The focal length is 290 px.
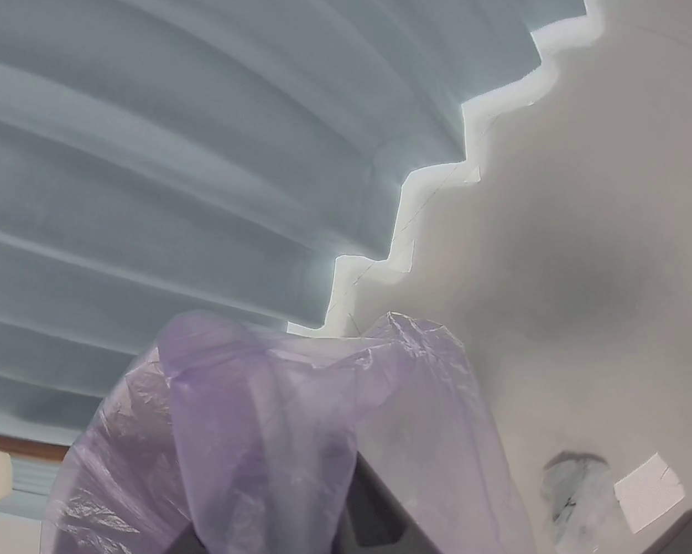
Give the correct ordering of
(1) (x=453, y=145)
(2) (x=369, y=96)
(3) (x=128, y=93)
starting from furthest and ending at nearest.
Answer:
1. (1) (x=453, y=145)
2. (2) (x=369, y=96)
3. (3) (x=128, y=93)

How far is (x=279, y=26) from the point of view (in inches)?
10.87

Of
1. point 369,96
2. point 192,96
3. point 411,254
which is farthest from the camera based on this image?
point 411,254

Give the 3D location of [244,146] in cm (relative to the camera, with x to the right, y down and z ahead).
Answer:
(-11.9, -16.1, 32.0)

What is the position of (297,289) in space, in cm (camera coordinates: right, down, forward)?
(-9.2, 2.4, 54.9)

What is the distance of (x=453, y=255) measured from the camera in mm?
475

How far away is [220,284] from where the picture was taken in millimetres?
436

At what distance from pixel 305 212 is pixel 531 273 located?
328mm

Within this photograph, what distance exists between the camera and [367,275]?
60.2 centimetres

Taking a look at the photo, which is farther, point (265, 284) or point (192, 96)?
point (265, 284)

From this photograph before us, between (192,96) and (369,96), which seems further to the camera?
(369,96)

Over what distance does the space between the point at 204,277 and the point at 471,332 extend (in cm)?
41.4

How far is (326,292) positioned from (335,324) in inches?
3.00

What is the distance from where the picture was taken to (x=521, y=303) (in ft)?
1.22

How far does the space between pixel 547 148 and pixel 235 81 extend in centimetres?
46.9

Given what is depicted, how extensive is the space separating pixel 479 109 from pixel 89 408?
3.686 feet

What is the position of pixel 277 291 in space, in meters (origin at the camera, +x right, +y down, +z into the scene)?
(-0.124, 0.027, 0.515)

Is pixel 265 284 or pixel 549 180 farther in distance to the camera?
pixel 265 284

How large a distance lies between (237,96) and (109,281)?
1.251ft

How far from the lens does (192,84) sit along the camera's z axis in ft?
0.89

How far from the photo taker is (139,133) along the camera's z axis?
237 millimetres

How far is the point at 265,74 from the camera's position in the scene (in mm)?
335

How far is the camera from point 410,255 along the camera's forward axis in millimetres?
539
